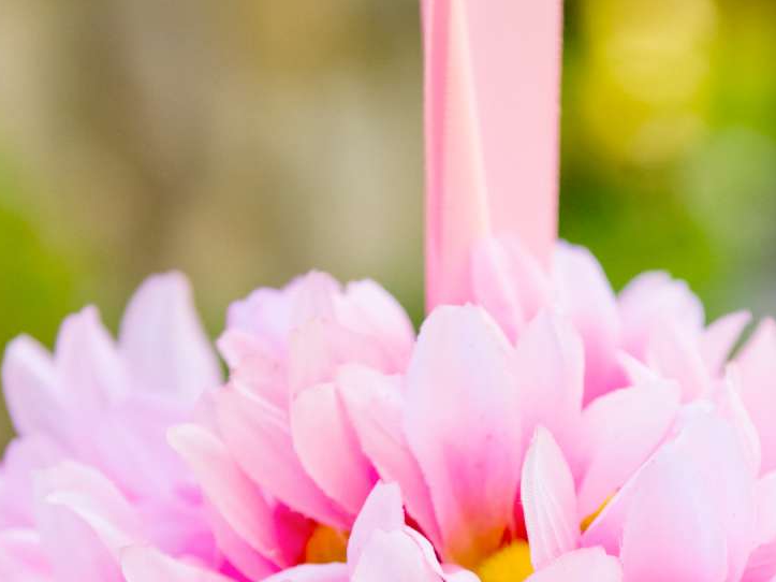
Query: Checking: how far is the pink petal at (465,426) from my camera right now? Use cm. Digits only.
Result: 36
